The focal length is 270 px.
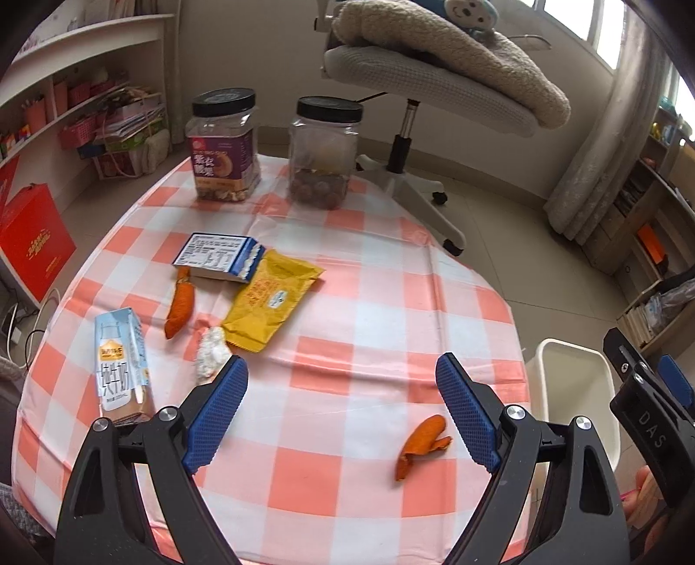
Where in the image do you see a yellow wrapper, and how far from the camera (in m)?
[272,299], 0.278 m

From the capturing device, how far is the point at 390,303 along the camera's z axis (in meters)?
0.31

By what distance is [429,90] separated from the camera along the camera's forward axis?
1.105 ft

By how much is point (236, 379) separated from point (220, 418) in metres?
0.02

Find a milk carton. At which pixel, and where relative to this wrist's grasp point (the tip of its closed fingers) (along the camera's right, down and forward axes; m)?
(121, 360), offset (-0.209, 0.035, 0.053)

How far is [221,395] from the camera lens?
0.09 m

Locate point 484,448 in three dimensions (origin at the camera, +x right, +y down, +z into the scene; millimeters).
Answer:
(44, 50, 64)

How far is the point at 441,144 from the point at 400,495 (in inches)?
52.44

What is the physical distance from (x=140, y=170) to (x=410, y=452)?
53.46 inches

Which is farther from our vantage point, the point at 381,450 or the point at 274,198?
the point at 274,198

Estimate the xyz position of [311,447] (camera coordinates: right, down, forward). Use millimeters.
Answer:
(-26, 135, 198)

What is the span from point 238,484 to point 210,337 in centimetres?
13.4

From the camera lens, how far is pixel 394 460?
0.20m

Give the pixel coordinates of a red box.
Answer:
(32, 243)

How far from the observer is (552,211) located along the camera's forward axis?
1042 mm

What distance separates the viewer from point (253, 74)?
0.86m

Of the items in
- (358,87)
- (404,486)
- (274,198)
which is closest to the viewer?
(404,486)

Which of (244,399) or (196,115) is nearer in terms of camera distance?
(244,399)

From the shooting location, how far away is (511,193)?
1.19 meters

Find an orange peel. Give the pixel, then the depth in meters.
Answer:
[421,443], 0.190 meters

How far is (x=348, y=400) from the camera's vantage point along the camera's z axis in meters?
0.23

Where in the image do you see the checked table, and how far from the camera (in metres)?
(347, 304), 0.297 metres

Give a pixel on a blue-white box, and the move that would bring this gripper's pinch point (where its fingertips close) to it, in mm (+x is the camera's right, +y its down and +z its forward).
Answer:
(219, 257), offset (-139, -70, 150)
